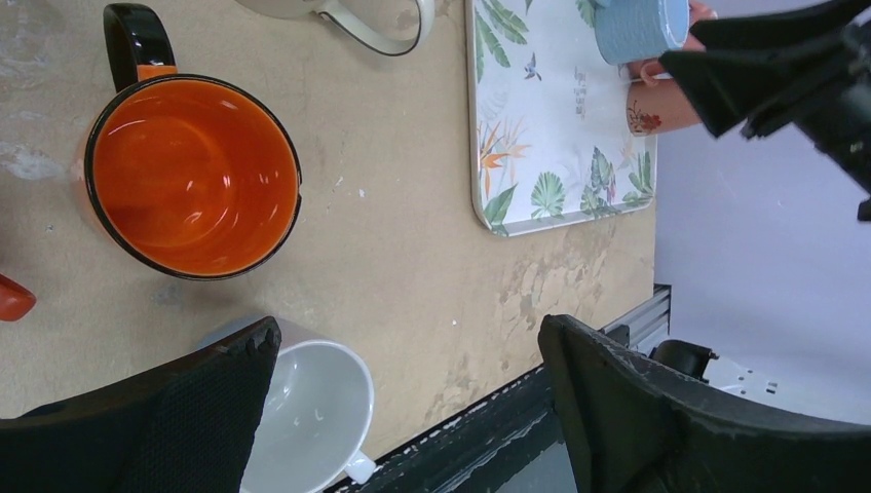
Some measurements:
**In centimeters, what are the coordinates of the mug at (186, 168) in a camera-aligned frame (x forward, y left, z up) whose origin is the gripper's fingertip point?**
(10.7, 14.1, 7.2)

